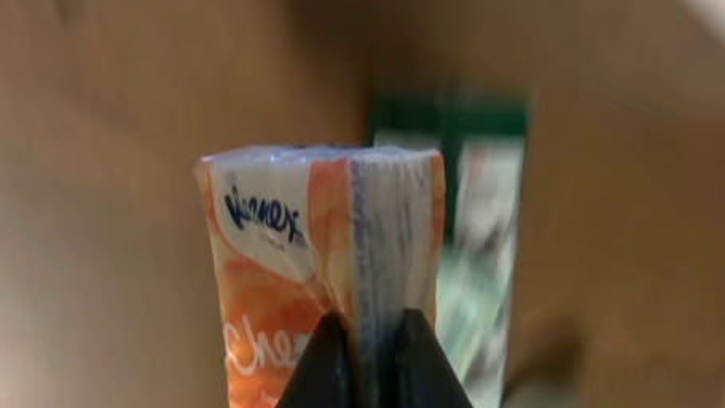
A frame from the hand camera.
**Question:** Which is further into the scene, the spot at (443, 51) or the spot at (384, 370)?
**Answer:** spot at (443, 51)

**Question:** the depth at the spot at (478, 278)? (Unit: inches) Number only.
**Answer:** 13.7

**Question:** Which of the spot at (561, 2) and the spot at (676, 235) is at the greater distance from the camera?
**Answer:** spot at (676, 235)

**Question:** Can you measure the spot at (478, 278) to the spot at (458, 230)? (Unit: inches) Number only.
**Answer:** 1.4

**Question:** what is distance of the spot at (458, 230) to the camera
(Unit: inches) Number only.
**Answer:** 14.1

